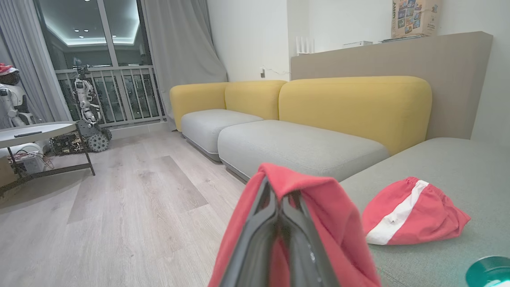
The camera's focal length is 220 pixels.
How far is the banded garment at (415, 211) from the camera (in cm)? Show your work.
True span ≈ 15.0 cm
Endpoints: (410, 177), (420, 243)
Span in the image = √((420 − 410)² + (243 − 177)²) = 67 px
Depth = focal length × true span / span in the image = 220 × 15.0 / 67 = 49.3 cm
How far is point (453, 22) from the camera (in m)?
1.292
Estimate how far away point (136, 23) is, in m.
3.042
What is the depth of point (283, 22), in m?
2.164
